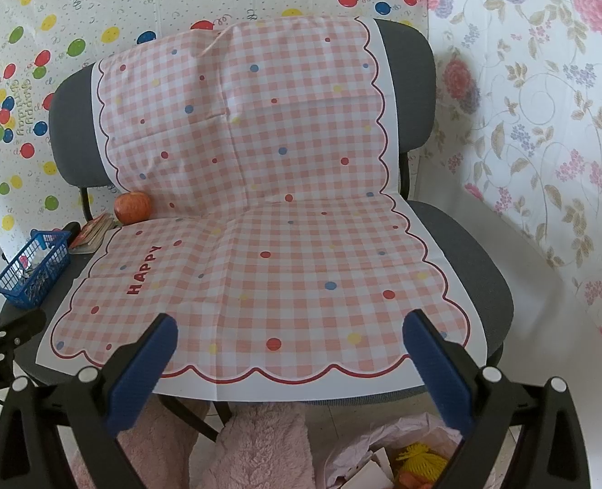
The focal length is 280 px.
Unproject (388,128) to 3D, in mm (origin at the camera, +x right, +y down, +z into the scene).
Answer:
(160, -210, 462)

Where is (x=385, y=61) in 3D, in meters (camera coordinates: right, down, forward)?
(0.156, -0.326, 0.408)

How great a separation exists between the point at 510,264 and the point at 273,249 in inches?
21.45

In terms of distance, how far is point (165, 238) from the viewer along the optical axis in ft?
1.41

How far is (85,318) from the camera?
11.54 inches

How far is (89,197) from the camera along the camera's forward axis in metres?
0.57

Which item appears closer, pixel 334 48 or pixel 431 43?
pixel 334 48

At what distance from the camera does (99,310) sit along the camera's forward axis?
307 mm

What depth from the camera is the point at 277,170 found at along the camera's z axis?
0.51 metres

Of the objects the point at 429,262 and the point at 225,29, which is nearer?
the point at 429,262

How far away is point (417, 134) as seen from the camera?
46.6 centimetres

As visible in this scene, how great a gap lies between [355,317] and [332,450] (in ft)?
0.76

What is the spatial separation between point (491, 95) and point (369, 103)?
0.32m

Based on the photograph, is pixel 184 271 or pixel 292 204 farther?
pixel 292 204

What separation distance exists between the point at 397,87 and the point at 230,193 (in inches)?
14.82

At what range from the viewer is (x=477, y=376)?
0.210ft

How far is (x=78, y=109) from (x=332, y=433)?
2.543 feet

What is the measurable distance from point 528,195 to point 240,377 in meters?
0.61

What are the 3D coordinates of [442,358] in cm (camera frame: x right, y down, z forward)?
(4.5, 3.6, 7.6)

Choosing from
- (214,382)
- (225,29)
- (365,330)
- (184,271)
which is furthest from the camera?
(225,29)

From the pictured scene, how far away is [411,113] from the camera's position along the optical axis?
0.45 m

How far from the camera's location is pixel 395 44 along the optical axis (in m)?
0.40

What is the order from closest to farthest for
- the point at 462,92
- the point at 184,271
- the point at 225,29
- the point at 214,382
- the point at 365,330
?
1. the point at 214,382
2. the point at 365,330
3. the point at 184,271
4. the point at 225,29
5. the point at 462,92
